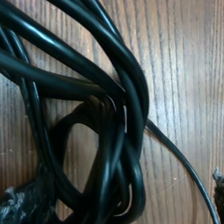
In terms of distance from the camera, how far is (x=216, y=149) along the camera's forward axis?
0.18 meters

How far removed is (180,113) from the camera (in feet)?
0.55

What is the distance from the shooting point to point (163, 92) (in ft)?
0.53

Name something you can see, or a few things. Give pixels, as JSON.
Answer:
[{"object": "looped cords", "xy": [106, 124]}]

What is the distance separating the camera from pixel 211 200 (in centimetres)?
18.6

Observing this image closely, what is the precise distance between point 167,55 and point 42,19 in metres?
0.09

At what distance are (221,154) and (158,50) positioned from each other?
4.67 inches

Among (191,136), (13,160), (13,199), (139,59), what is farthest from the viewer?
(191,136)

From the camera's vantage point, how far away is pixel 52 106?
13.5 cm

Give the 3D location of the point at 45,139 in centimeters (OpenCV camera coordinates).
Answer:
(-4.0, 1.7, 13.1)

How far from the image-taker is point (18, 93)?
0.13 meters

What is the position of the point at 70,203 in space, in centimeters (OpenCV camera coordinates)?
(-2.5, 5.7, 12.9)

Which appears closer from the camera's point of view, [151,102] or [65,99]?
[65,99]

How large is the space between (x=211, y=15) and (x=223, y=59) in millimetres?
41

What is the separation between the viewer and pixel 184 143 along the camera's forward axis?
0.562ft

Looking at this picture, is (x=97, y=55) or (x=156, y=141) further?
(x=156, y=141)

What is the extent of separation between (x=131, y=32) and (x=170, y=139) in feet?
0.30

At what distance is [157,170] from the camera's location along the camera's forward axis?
6.48 inches
